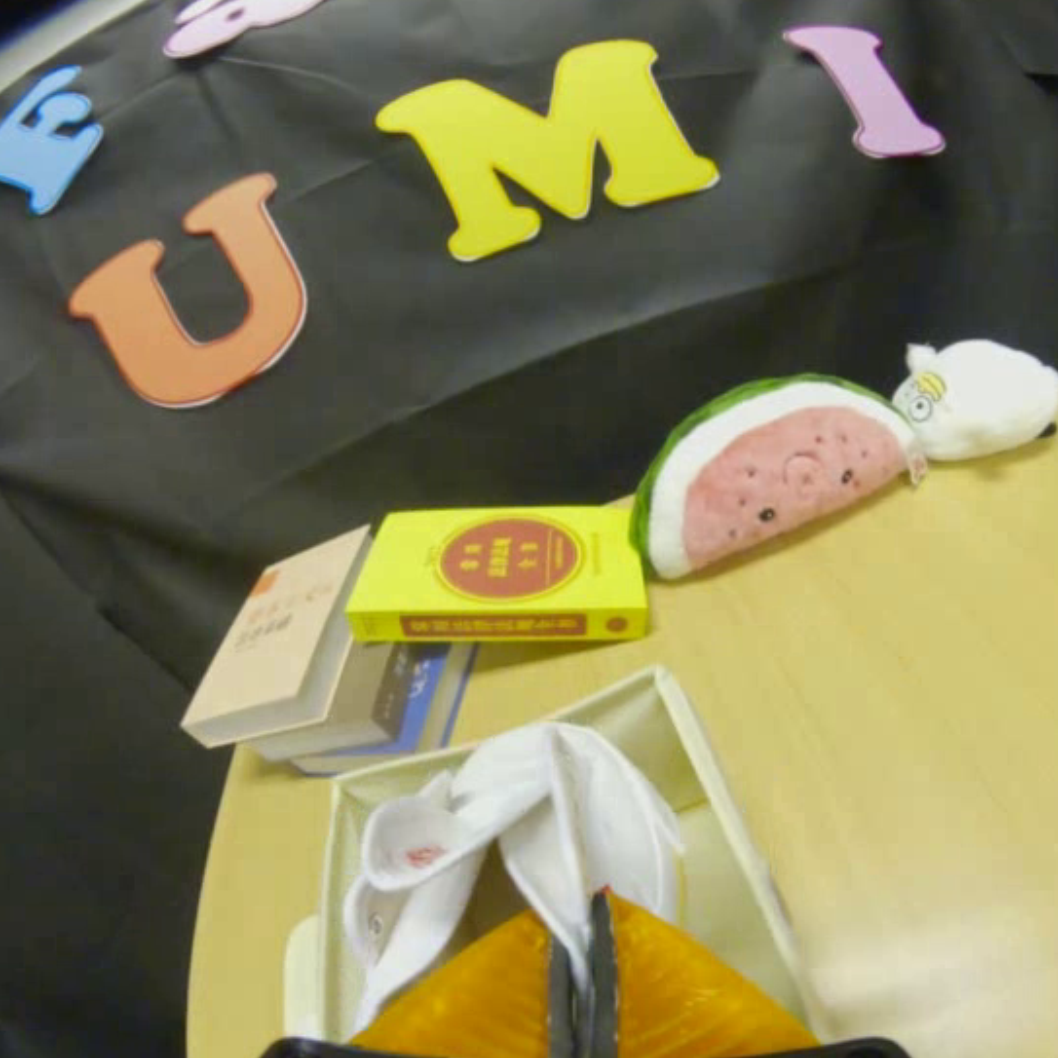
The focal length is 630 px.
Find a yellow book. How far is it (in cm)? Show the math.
Position in the image: (478, 573)
Edge pixels: (358, 577), (641, 572)
Apparent span = sqrt((641 - 358)^2 + (577 - 572)^2) = 283 px
Real span ≈ 26.2 cm
Distance from the camera = focal length * real span / apparent span = 630 * 26.2 / 283 = 58.3 cm
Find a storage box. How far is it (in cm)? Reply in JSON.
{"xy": [642, 714], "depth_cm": 30.2}
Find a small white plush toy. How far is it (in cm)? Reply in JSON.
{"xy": [981, 392], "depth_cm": 51.4}
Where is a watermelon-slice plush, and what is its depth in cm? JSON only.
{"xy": [797, 441], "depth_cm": 52.7}
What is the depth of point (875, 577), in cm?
52.6
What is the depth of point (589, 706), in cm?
29.9
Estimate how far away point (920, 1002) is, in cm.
24.0
